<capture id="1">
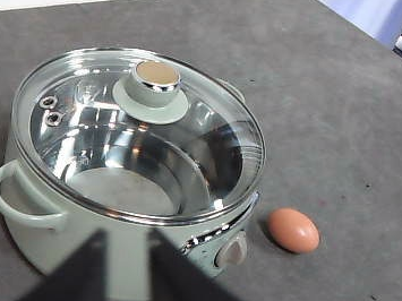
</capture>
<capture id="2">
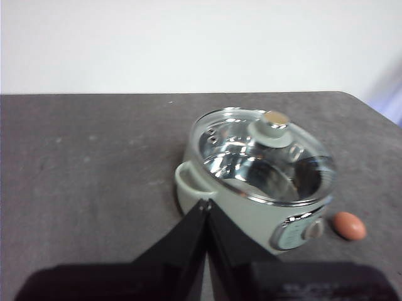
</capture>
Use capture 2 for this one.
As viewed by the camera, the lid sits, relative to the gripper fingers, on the right.
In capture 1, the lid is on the left.
